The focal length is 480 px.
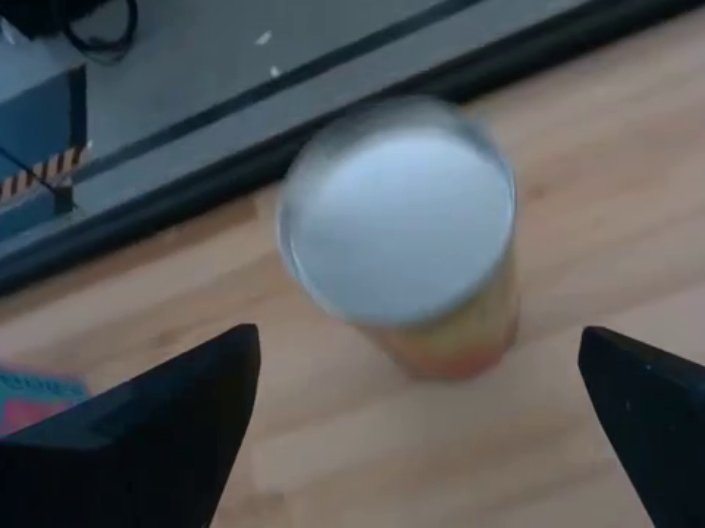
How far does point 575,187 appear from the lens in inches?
8.37

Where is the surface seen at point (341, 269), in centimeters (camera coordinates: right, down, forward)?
(-0.3, 0.1, 12.5)

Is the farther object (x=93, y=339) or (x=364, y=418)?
(x=93, y=339)

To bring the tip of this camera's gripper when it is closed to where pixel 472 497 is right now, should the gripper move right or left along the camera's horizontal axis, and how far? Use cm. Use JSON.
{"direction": "right", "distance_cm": 2.9}

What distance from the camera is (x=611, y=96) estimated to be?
22.4 centimetres

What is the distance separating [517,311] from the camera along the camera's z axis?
0.19 meters

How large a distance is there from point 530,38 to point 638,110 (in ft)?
0.21

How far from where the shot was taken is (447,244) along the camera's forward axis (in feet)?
0.38

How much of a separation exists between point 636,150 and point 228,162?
0.666ft

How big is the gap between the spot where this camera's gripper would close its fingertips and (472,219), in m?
0.03

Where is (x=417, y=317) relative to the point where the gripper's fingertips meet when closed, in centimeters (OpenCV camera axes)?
(-0.2, -0.7, 0.7)

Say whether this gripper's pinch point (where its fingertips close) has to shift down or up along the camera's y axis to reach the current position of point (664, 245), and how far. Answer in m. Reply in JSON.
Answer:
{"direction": "up", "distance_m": 0.028}

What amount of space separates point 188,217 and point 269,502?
157 millimetres

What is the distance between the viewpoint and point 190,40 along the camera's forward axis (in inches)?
62.01

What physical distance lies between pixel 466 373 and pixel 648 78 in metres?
0.17

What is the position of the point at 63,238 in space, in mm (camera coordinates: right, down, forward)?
(-165, -15, 283)

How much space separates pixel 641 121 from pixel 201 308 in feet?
0.77

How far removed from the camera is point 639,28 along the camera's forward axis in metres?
0.23

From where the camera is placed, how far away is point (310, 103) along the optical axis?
0.845 feet

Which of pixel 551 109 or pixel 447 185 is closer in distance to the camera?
pixel 447 185

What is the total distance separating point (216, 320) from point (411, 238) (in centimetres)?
15.4

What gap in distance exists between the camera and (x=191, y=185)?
0.876 ft

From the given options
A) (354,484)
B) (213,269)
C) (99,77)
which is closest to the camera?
(354,484)

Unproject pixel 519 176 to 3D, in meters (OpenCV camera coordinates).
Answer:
(0.080, -0.042, 0.223)

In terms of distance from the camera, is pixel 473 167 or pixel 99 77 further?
pixel 99 77

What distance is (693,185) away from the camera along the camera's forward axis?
0.643 feet

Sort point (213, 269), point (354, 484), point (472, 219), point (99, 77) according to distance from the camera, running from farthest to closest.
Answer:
point (99, 77)
point (213, 269)
point (354, 484)
point (472, 219)
